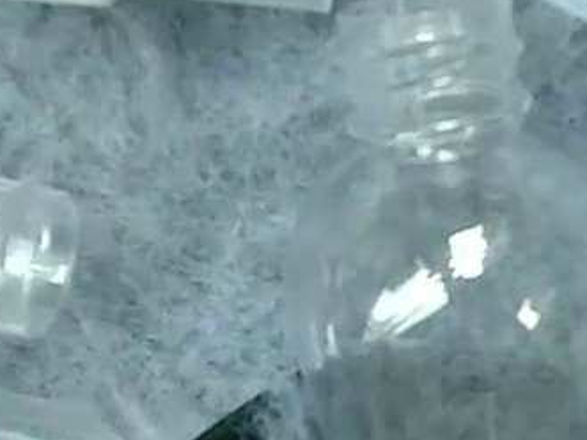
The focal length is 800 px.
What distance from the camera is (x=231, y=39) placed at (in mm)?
103

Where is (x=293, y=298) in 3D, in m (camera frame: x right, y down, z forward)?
(0.000, 0.011, 0.116)

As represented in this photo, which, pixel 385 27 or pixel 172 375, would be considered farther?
pixel 172 375

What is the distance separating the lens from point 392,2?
0.325 ft

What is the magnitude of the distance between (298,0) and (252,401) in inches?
2.38

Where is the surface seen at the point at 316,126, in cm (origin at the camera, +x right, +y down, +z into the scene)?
(0.3, -1.2, 10.7)

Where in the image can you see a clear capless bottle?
(460, 293)

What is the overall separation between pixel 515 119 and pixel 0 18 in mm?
66

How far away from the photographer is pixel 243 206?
0.113m

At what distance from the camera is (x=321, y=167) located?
0.110 meters

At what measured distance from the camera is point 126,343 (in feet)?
0.409

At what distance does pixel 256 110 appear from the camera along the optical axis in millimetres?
107

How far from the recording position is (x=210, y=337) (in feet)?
0.404

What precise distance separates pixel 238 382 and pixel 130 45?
5.3 cm

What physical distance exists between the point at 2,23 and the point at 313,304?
0.054 m

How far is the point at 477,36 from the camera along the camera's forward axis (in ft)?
0.327

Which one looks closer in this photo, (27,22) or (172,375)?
(27,22)
